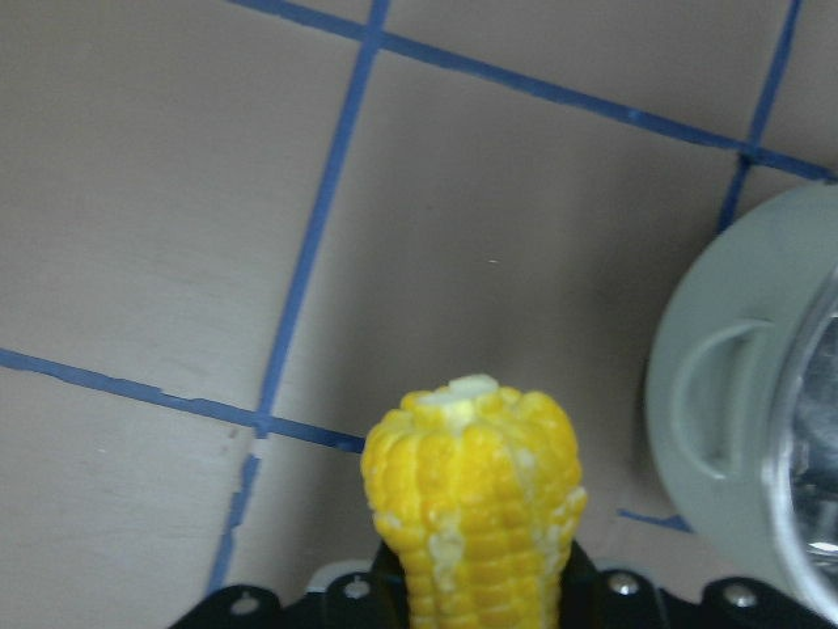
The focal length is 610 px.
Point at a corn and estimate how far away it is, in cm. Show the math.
Pixel: (473, 472)
Edges: (369, 502), (584, 502)
Apparent size = 584 - 369 = 215 px
True size ~ 4.3 cm
Distance from the camera = focal length * true size / apparent size = 610 * 4.3 / 215 = 12.2 cm
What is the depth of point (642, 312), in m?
0.384
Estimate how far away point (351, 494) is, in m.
0.381
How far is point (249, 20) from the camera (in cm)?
35.1
